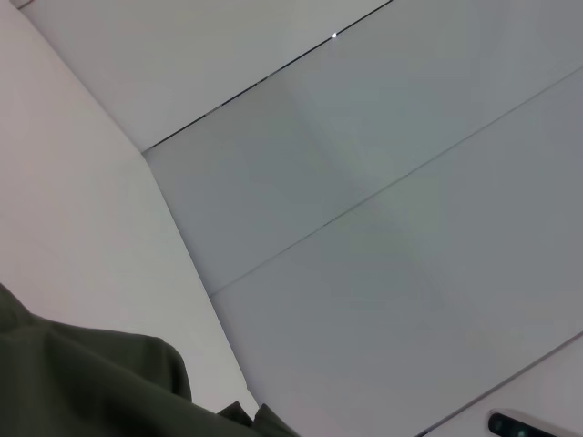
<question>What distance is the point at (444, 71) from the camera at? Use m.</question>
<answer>The estimated depth of the point at (444, 71) from the camera is 1.108 m.</answer>
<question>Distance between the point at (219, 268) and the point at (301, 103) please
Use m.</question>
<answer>Measured in 3D, the distance from the point at (219, 268) to the point at (301, 103) is 0.397 m.</answer>
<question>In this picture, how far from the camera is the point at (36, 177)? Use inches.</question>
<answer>The point at (36, 177) lies at roughly 21.2 in from the camera.</answer>
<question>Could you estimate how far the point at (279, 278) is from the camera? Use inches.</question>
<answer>Relative to the camera, the point at (279, 278) sits at a depth of 38.2 in.</answer>
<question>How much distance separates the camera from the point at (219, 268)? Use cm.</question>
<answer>The point at (219, 268) has a depth from the camera of 101.7 cm.</answer>
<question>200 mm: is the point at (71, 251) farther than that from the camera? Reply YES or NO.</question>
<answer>YES</answer>
